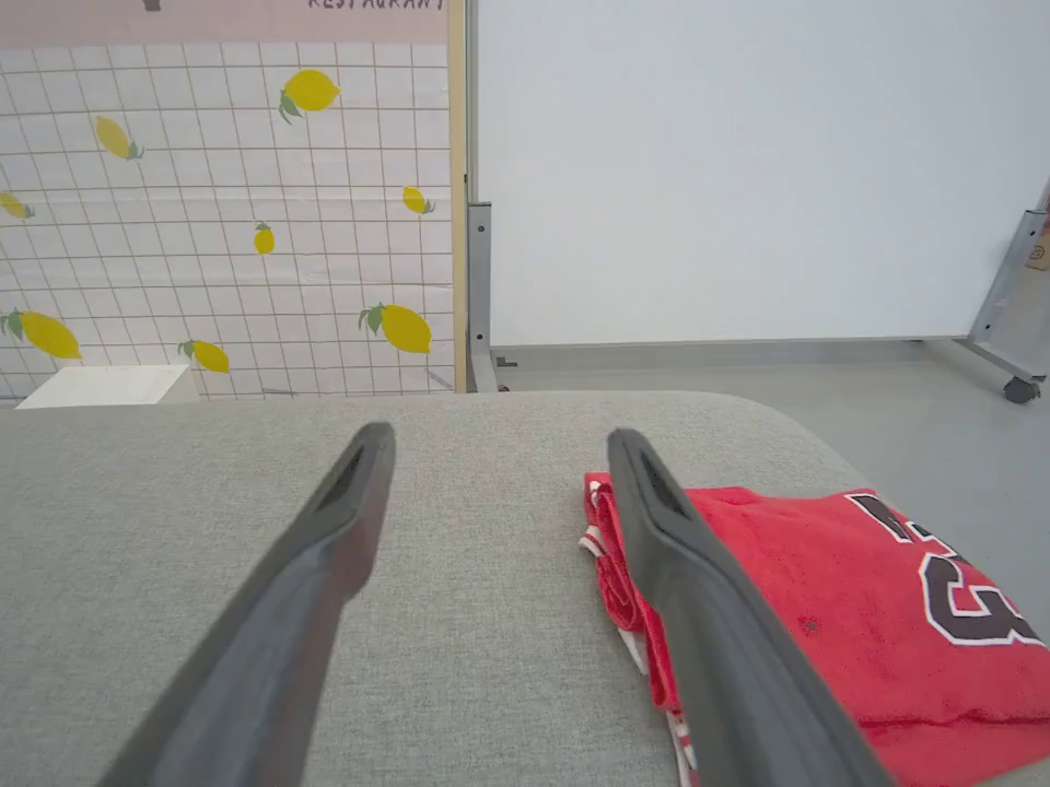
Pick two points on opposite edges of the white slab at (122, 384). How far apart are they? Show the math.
Physical span ≈ 23.5 cm
Opposite edges: (39, 388), (194, 382)
Apparent span = √((194 − 39)² + (388 − 382)²) = 155 px
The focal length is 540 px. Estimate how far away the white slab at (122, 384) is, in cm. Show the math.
Distance = focal length × physical span / apparent span = 540 × 23.5 / 155 = 81.9 cm
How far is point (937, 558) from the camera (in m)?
0.259
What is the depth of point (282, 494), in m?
0.324
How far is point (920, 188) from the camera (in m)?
1.003
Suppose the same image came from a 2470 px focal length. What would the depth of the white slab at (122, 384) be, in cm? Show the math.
Distance = focal length × physical span / apparent span = 2470 × 23.5 / 155 = 374.5 cm
